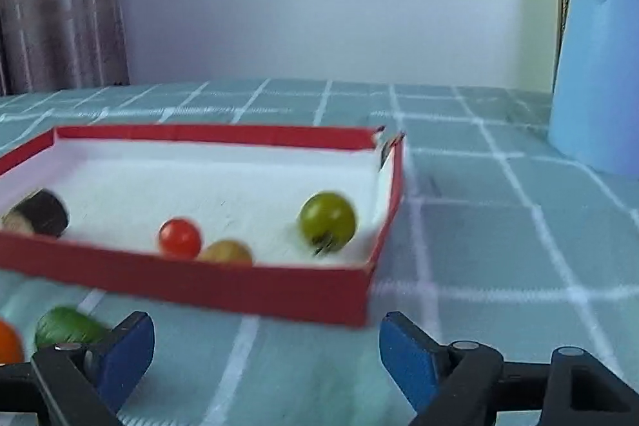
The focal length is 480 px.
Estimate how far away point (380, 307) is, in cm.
23.6
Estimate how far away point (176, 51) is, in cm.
134.5
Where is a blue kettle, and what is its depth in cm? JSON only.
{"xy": [618, 96], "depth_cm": 34.9}
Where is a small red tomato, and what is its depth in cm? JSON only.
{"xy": [177, 236], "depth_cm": 27.2}
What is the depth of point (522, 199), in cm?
33.3
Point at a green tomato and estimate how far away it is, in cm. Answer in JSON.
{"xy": [328, 222], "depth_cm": 26.2}
